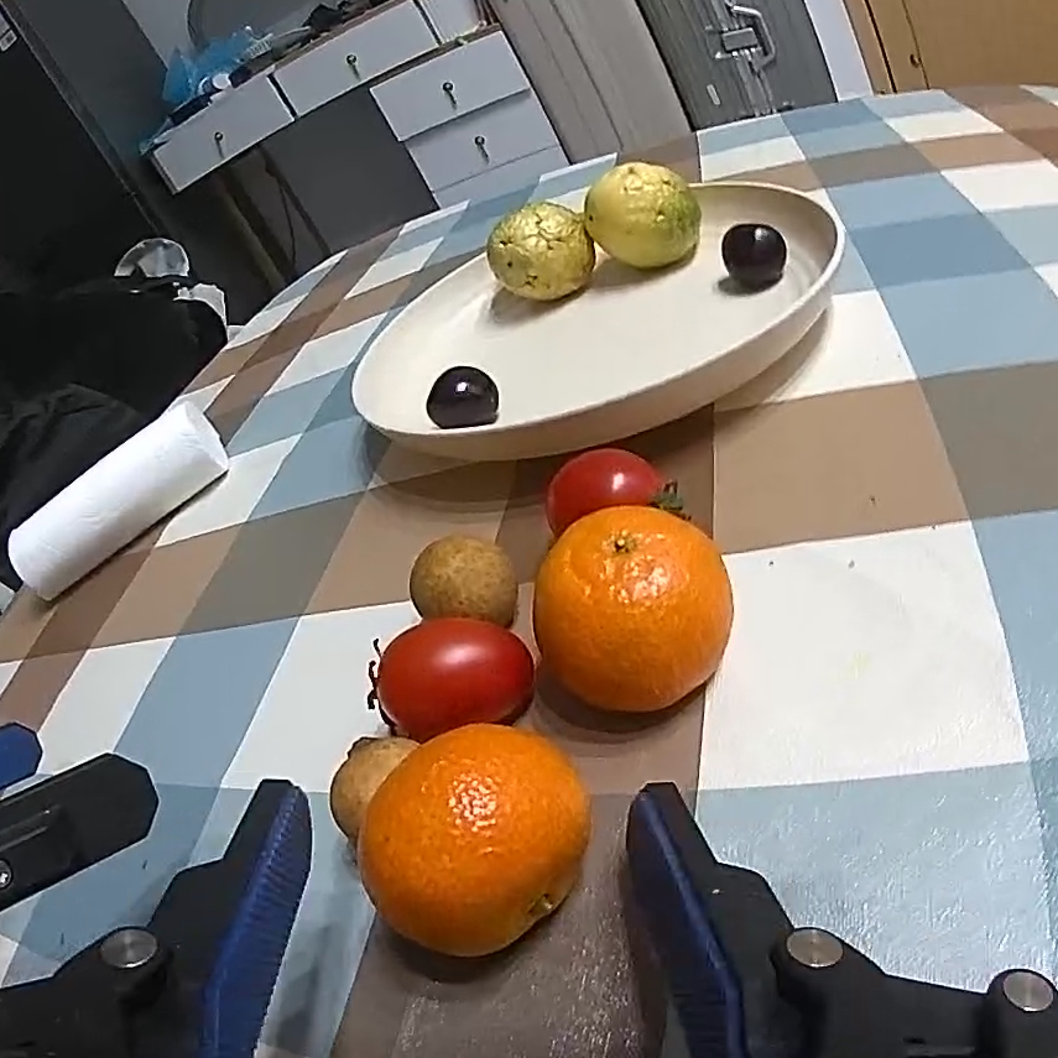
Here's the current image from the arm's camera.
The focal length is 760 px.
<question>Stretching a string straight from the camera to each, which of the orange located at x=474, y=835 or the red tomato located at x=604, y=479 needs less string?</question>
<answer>The orange</answer>
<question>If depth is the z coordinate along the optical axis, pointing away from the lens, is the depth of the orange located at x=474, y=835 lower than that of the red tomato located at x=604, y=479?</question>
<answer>Yes</answer>
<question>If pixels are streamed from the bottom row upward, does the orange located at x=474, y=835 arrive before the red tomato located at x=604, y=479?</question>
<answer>Yes</answer>
